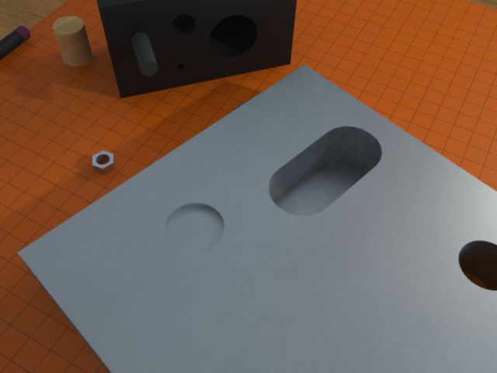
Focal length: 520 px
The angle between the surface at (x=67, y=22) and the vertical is 90°.
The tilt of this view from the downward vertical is 37°.
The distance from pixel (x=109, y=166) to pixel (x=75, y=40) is 11 cm.
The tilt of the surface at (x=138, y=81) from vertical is 0°.
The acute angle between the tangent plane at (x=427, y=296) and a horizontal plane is 0°.
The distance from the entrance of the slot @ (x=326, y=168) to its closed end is 3 cm.
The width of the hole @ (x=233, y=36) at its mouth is 3 cm.
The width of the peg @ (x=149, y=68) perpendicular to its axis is 1 cm.
